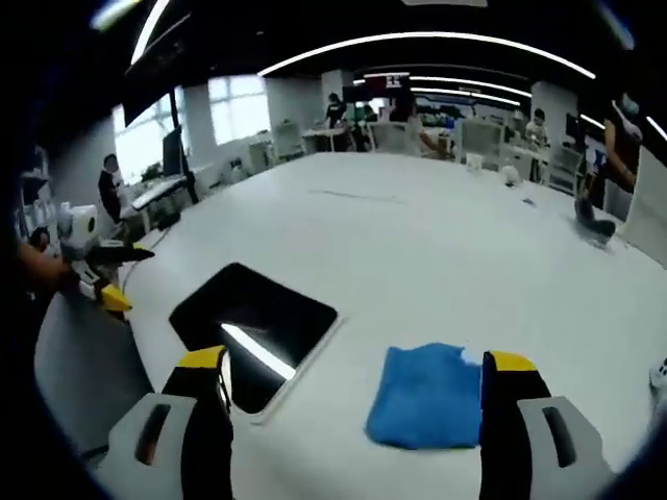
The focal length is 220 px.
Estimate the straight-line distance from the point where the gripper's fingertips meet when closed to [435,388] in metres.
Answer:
0.087

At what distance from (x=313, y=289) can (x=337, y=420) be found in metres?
0.176

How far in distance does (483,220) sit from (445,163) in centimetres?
60.2

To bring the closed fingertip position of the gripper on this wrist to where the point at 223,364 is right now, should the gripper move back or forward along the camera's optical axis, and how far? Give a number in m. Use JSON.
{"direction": "back", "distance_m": 0.041}

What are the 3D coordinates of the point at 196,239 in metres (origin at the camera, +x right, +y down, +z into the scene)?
(-0.379, -0.040, 0.455)

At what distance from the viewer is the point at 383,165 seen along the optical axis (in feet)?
2.798

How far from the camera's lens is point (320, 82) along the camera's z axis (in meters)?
5.564

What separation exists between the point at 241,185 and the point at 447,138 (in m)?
2.548

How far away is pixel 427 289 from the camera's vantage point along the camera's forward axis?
10.88 inches

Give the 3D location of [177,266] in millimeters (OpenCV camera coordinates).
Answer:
(-362, 24, 364)

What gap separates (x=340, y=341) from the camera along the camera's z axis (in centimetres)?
22.4

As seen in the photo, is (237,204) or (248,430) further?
(237,204)

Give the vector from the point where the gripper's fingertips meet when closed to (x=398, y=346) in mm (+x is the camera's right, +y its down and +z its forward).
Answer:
(41, 40, 83)

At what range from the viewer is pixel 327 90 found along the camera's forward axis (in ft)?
17.679

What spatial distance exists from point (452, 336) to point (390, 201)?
0.382 m

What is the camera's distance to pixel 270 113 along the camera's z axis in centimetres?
473.9

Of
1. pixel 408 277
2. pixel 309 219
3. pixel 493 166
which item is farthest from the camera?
pixel 493 166

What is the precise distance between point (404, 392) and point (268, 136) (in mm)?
5669

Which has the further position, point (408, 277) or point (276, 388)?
point (408, 277)

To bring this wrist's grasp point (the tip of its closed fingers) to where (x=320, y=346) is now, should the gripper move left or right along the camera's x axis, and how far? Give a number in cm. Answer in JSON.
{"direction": "left", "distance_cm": 4.0}

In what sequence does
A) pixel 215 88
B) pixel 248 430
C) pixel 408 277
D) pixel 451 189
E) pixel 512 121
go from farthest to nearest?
pixel 215 88, pixel 512 121, pixel 451 189, pixel 408 277, pixel 248 430

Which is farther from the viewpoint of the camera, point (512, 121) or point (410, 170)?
point (512, 121)

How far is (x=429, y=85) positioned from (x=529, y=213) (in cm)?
573.6

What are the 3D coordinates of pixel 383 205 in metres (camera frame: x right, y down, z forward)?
(0.082, -0.115, 0.503)

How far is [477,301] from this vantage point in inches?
9.69

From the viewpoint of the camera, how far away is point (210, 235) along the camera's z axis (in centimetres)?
45.9

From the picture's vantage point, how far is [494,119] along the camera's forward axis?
3415 mm
